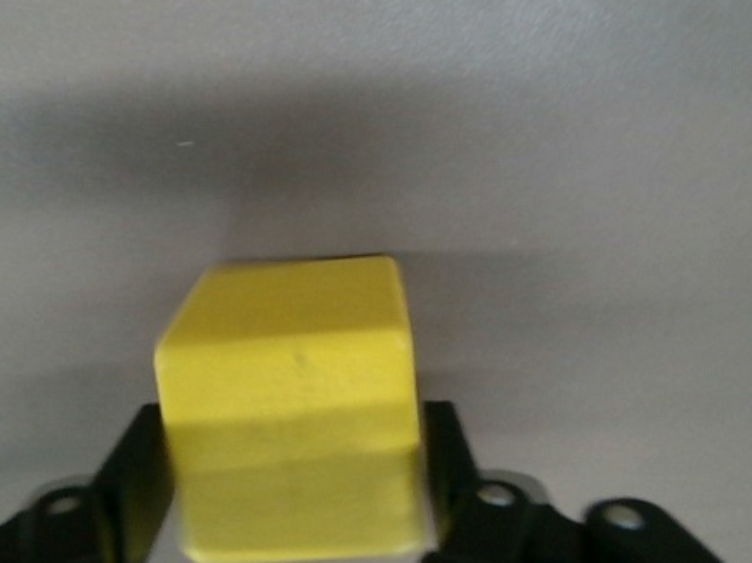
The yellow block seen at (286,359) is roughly 50 millimetres across.
